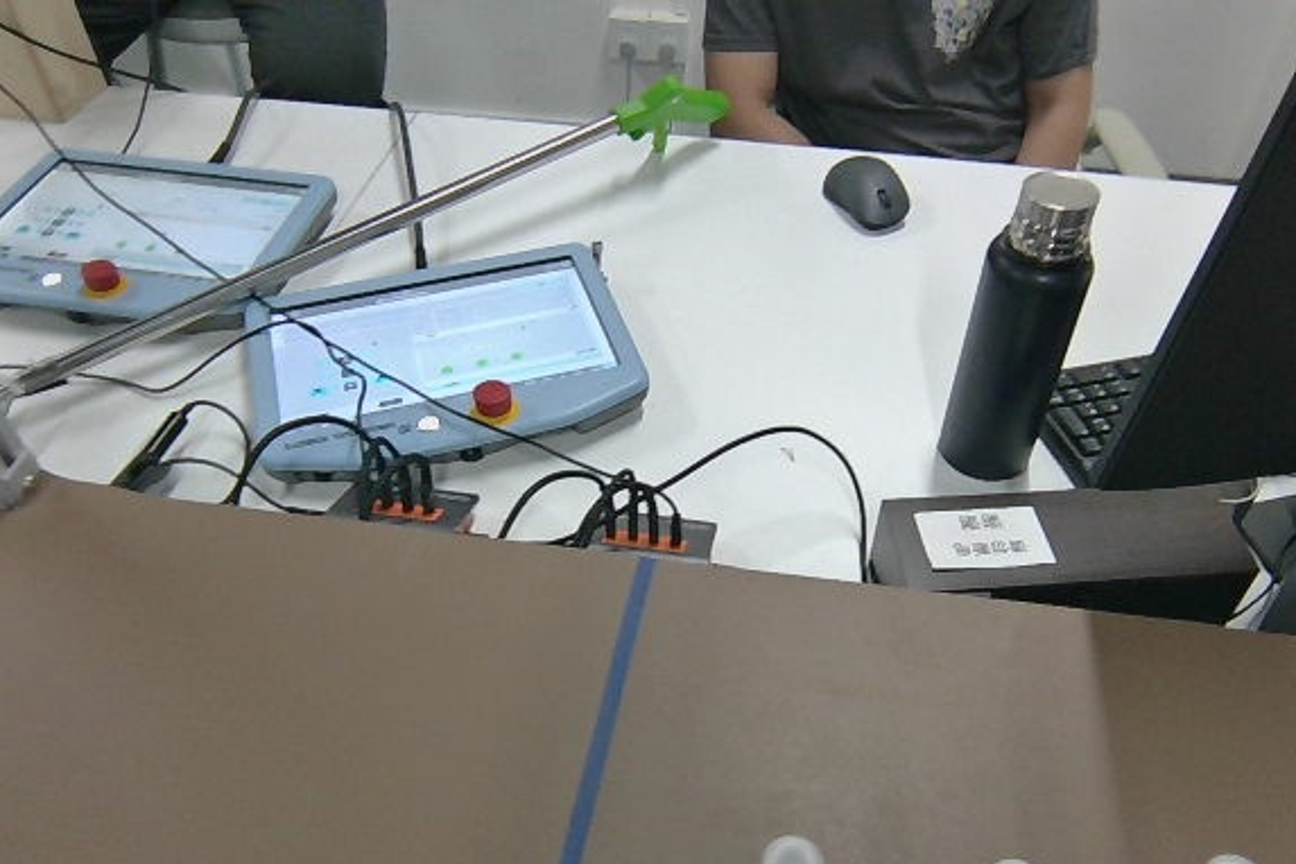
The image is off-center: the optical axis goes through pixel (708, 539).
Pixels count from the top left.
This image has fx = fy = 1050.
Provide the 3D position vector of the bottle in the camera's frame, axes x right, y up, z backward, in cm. (20.9, 16.5, -66.9)
